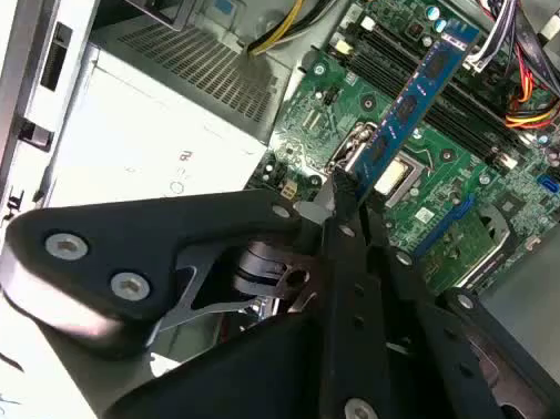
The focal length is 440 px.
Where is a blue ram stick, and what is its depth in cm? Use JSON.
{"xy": [446, 54], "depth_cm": 14.1}
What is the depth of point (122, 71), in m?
0.178
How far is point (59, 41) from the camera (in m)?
0.164
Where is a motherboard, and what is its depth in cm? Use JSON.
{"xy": [472, 192], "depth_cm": 35.7}
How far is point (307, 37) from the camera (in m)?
0.308
